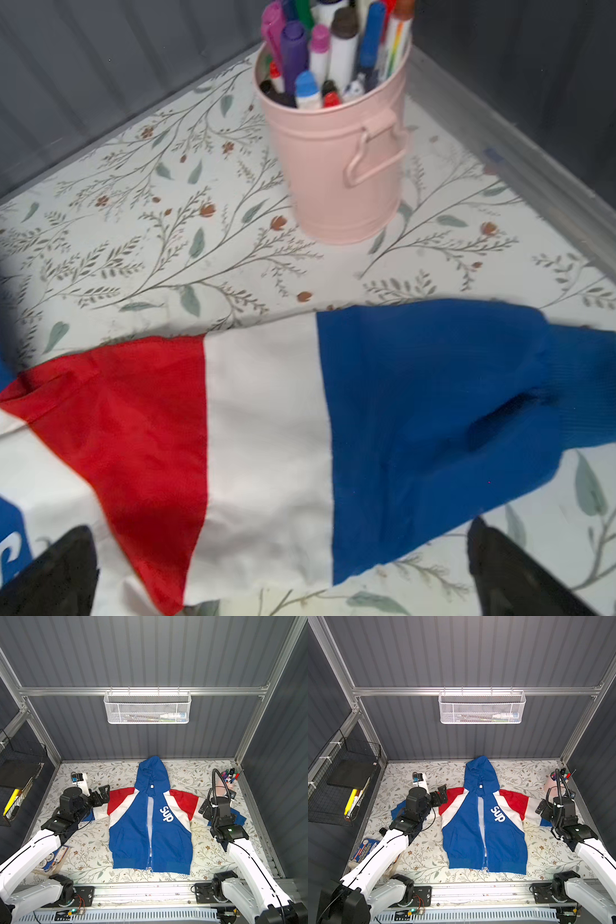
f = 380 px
Question: Distance from the end of the fingers to the jacket located at 262,440, please.
Answer: The gap is 17.1 cm.

